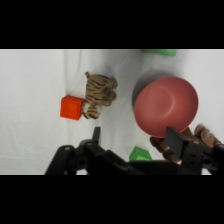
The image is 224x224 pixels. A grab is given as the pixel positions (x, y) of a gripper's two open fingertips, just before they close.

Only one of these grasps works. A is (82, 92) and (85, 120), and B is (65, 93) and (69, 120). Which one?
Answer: A

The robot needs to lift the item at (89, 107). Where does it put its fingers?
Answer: [[82, 93], [103, 114]]

